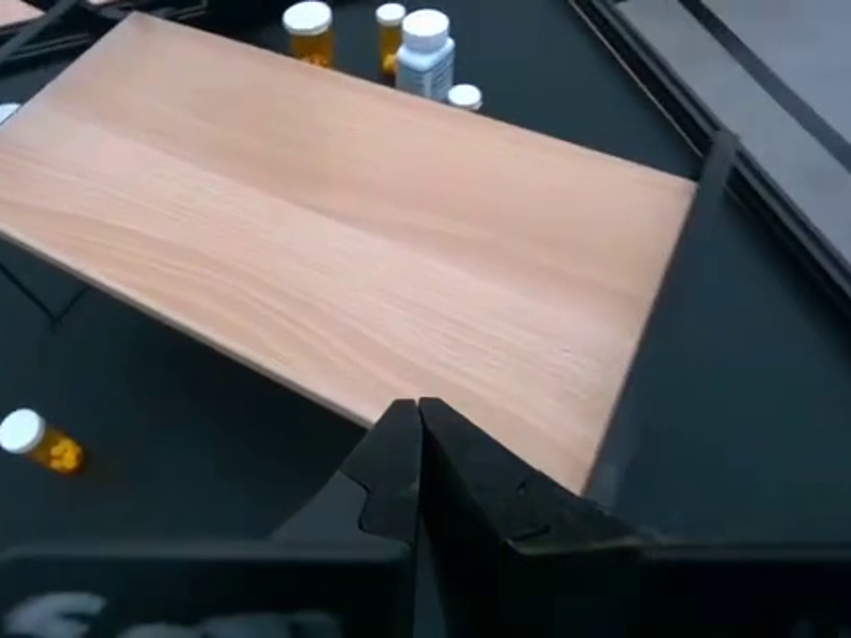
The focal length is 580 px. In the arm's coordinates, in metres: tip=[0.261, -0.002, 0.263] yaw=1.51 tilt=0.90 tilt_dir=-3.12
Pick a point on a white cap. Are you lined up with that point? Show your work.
White cap: pixel (23, 426)
Where the gripper would land, going straight down: (424, 588)
Offset right in the image ≈ -0.240 m
Offset up in the image ≈ 0.085 m
Image right, in the arm's axes = (cos(yaw), sin(yaw)) = (cos(1.51), sin(1.51)) = (0.061, 0.998)
Image up, in the arm's axes = (-sin(yaw), cos(yaw)) = (-0.998, 0.061)
Move = offset right · image right + offset up · image up = -0.240 · (0.061, 0.998) + 0.085 · (-0.998, 0.061) = (-0.099, -0.234) m
Goal = tip + move = (0.261, -0.002) + (-0.099, -0.234) = (0.162, -0.236) m
Distance to move = √((-0.099)² + (-0.234)²) = 0.254 m
Lined up (within 0.02 m)? 0.254 ≥ 0.02, so no
